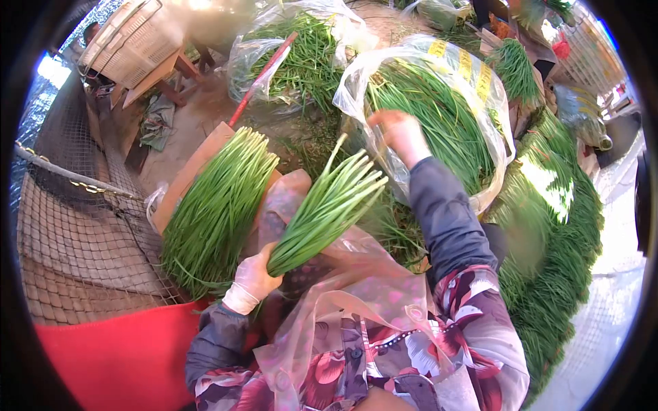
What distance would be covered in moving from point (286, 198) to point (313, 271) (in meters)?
0.165

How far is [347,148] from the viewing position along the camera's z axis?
2.376 feet

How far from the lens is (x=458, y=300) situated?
21.6 cm

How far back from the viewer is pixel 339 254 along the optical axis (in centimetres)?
41.4

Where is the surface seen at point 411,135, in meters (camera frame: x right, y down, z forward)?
(0.136, -0.117, 0.324)

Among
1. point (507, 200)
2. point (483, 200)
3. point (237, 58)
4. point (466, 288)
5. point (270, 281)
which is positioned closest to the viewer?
point (466, 288)

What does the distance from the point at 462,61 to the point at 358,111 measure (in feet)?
2.023

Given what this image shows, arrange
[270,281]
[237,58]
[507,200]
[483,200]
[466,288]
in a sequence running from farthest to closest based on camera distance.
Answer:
[507,200]
[237,58]
[483,200]
[270,281]
[466,288]

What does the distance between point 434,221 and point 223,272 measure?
1.806ft

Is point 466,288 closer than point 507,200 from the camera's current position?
Yes

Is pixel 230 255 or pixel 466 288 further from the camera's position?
pixel 230 255

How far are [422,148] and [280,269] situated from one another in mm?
316

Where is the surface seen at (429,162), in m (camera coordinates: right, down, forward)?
(0.159, -0.068, 0.309)

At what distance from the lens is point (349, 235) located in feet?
1.712

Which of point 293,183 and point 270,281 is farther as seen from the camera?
point 293,183

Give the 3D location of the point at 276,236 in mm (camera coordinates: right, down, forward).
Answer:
(-111, 64, 414)

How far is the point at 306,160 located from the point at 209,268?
1.808 feet

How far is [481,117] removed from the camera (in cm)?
52.3

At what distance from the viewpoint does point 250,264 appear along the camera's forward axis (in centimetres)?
33.0

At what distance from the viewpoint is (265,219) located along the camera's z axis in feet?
1.409

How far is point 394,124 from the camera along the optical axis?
33.6cm

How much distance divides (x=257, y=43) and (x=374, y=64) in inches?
16.35

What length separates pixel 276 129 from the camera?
35.17 inches
